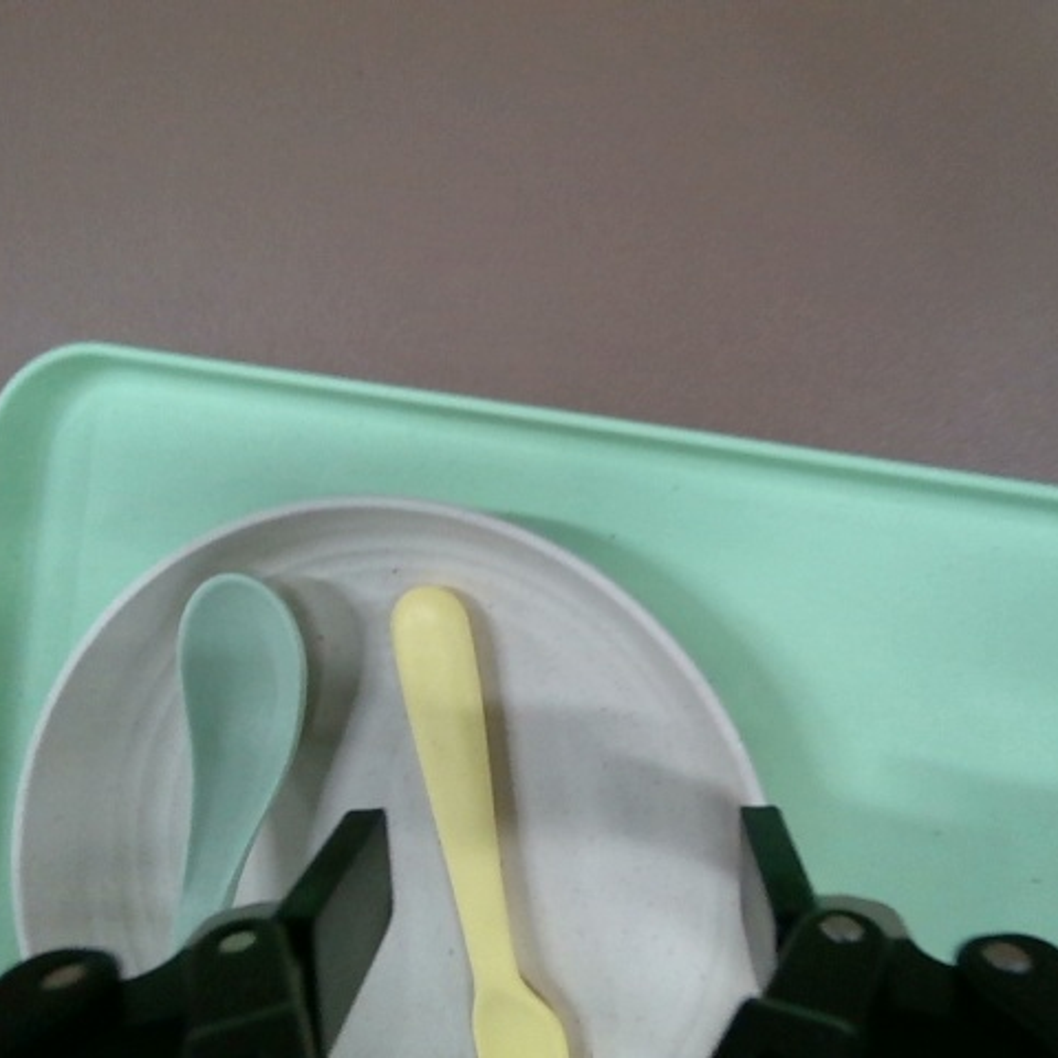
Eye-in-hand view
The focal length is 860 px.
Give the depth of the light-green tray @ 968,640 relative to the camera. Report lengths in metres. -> 0.211 m
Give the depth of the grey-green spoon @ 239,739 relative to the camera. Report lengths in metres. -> 0.221 m
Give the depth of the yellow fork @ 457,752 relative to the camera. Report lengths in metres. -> 0.220 m
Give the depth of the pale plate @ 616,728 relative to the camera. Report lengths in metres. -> 0.221 m
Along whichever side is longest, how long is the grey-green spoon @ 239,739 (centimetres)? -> 7.8 cm
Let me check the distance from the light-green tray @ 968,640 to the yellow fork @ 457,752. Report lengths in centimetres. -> 13.2 cm
